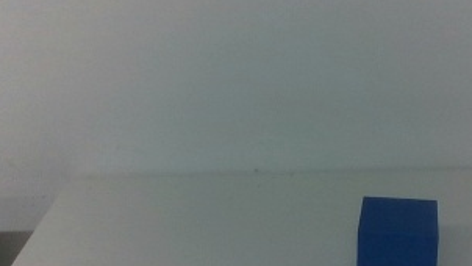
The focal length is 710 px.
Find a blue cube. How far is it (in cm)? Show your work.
Pixel: (397, 227)
Edge pixels: (359, 247), (437, 252)
Apparent span = √((437 - 359)² + (252 - 247)²) = 78 px
Real span ≈ 4.9 cm
Depth = focal length × real span / apparent span = 710 × 4.9 / 78 = 44.6 cm
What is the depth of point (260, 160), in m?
0.640
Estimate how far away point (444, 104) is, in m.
0.614
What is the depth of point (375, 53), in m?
0.597
